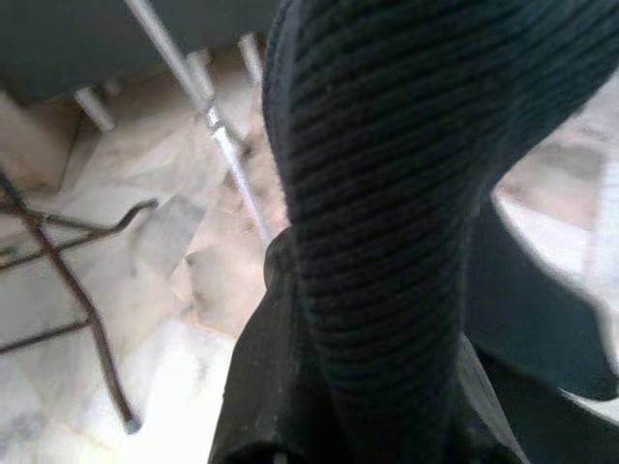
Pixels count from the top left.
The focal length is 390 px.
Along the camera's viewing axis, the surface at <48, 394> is 84.6 cm out.
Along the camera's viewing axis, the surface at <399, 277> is 6.3 cm out.
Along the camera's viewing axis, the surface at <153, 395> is 78.4 cm out.
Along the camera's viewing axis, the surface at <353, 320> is 6.5 cm out.
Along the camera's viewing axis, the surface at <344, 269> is 6.4 cm out.
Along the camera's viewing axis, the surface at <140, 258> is 97.4 cm out.
